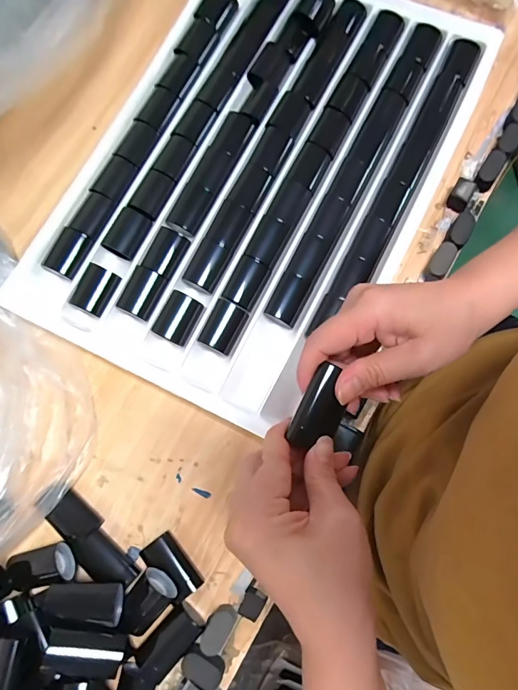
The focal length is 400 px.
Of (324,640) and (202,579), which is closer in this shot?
(324,640)

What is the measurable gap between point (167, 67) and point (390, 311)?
420mm

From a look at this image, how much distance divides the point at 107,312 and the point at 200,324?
3.79 inches

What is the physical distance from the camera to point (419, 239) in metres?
0.421

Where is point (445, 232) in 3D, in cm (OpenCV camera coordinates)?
(19.6, -11.4, 41.6)

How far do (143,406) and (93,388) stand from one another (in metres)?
0.054

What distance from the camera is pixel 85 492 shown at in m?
0.385

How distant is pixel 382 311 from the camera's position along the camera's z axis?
0.779 ft

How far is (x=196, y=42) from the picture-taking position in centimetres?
50.3

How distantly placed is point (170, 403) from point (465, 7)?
56.0 centimetres

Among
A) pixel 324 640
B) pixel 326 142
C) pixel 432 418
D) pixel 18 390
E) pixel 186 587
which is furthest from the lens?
pixel 326 142

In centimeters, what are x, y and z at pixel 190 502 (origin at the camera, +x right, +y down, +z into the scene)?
(-6.4, 15.2, 37.0)

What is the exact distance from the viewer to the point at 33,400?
40.9cm

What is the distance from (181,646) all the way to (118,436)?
0.650 ft

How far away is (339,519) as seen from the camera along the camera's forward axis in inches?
7.89

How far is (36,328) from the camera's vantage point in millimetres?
425

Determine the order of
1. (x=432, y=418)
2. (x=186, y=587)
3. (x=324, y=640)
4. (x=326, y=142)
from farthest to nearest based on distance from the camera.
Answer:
(x=326, y=142)
(x=186, y=587)
(x=432, y=418)
(x=324, y=640)

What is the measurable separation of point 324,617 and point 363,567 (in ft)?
0.100

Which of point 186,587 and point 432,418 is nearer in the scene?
point 432,418

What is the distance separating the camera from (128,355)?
400 millimetres

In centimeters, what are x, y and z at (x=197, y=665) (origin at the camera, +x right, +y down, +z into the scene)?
(-5.1, 27.2, 31.2)

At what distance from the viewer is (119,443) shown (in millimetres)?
397

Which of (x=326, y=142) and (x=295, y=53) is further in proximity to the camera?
(x=295, y=53)
